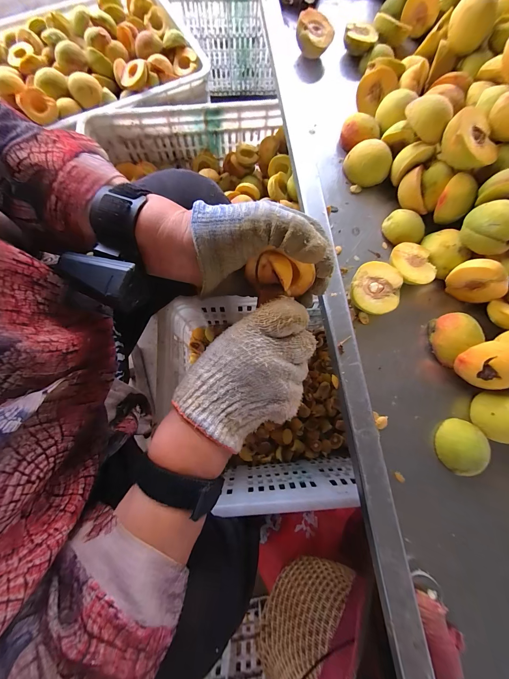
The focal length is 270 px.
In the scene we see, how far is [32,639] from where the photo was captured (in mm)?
152

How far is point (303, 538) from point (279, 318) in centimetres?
51.2

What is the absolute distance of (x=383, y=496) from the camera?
25.6cm

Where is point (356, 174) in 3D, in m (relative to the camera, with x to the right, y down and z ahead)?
(0.147, -0.239, 0.391)

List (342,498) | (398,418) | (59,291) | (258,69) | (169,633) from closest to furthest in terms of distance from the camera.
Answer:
(169,633)
(59,291)
(398,418)
(342,498)
(258,69)

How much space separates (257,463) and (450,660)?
1.387ft

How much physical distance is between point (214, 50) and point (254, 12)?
155 millimetres

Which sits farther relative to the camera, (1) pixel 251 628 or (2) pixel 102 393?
(1) pixel 251 628

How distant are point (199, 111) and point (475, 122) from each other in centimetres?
52.6

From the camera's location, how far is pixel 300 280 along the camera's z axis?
0.720ft

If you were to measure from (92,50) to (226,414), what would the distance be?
85.9 centimetres

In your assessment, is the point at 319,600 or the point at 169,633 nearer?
the point at 169,633

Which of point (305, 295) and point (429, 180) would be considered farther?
point (429, 180)

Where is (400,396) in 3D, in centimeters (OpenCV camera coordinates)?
(17.7, 6.9, 32.9)

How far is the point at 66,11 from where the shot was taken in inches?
25.04

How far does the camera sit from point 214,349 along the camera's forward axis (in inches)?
8.33

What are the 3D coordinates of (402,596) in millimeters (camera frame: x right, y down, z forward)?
(129, 223, 235)

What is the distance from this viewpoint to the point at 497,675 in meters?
0.265

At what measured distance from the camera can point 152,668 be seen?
16.9cm

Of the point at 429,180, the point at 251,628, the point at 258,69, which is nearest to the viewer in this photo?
the point at 429,180

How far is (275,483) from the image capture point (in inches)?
18.93

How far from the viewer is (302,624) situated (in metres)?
0.358

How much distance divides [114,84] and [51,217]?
64.6 cm
